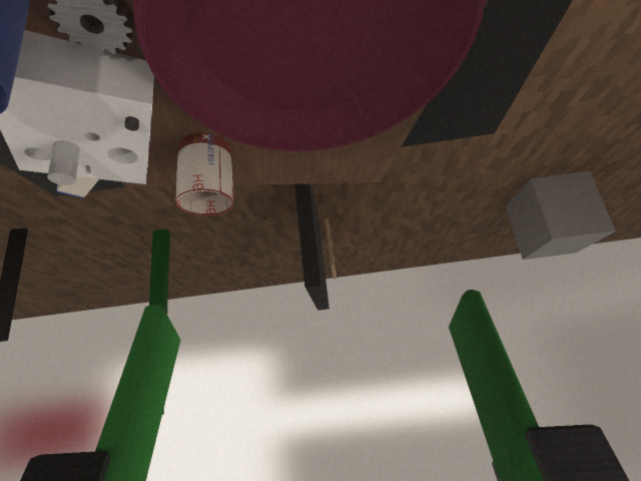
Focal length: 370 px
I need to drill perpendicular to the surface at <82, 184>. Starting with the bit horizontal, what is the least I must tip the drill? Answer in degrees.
90
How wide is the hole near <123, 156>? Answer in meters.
0.027
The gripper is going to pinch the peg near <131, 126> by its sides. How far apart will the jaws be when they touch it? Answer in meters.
0.011
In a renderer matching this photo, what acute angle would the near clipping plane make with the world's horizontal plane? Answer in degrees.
70
